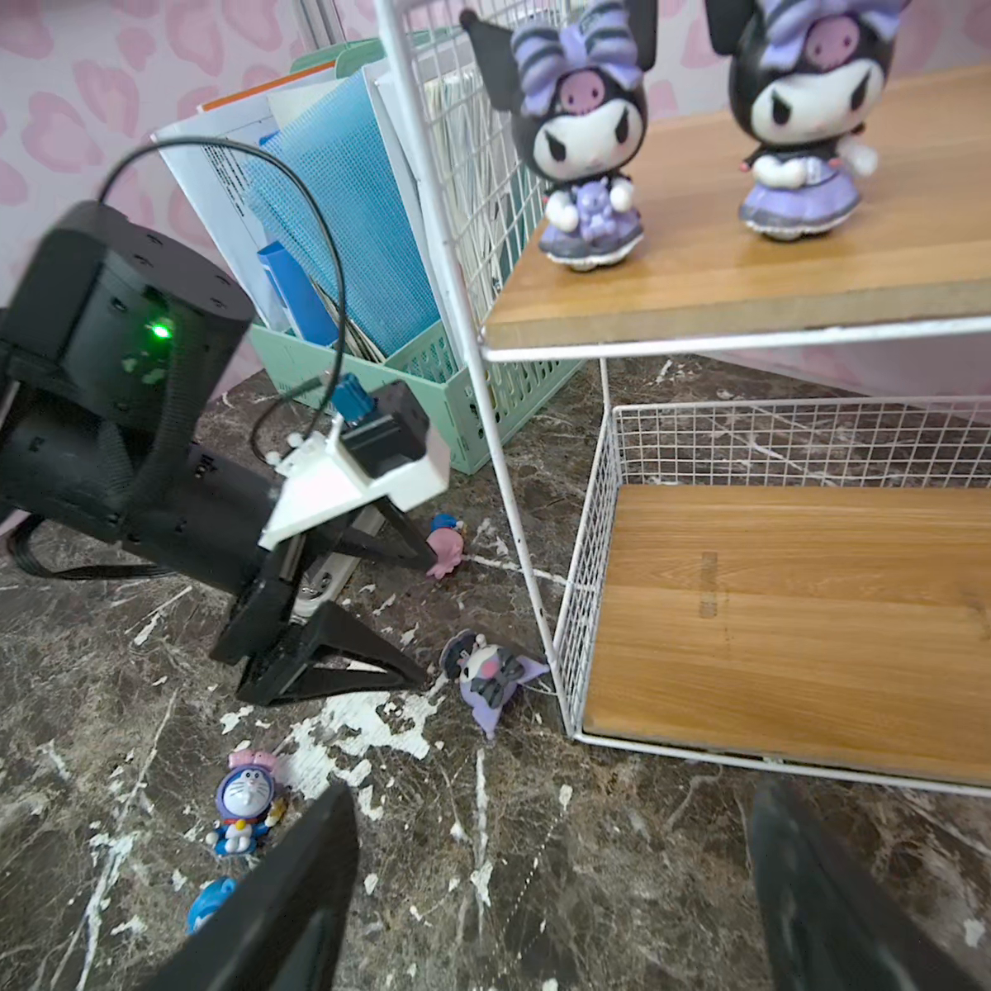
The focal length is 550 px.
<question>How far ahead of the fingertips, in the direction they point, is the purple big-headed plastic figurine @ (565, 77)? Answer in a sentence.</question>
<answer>Ignoring sideways offset, the purple big-headed plastic figurine @ (565, 77) is ahead of the fingertips along the tool axis by 10.5 cm.</answer>
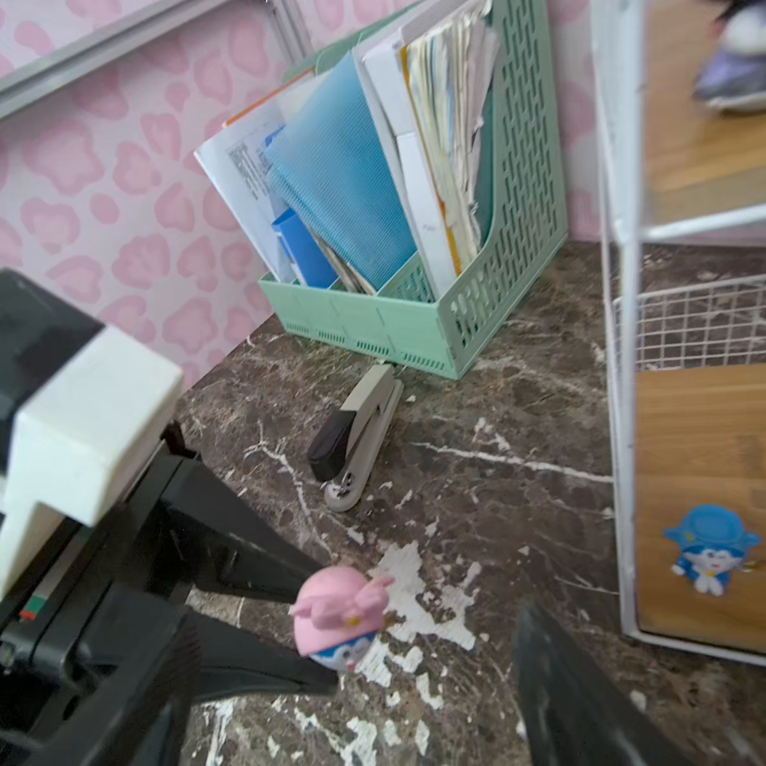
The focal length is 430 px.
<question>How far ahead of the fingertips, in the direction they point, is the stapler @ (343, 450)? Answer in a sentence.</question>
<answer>Ignoring sideways offset, the stapler @ (343, 450) is ahead of the fingertips along the tool axis by 25.2 cm.</answer>
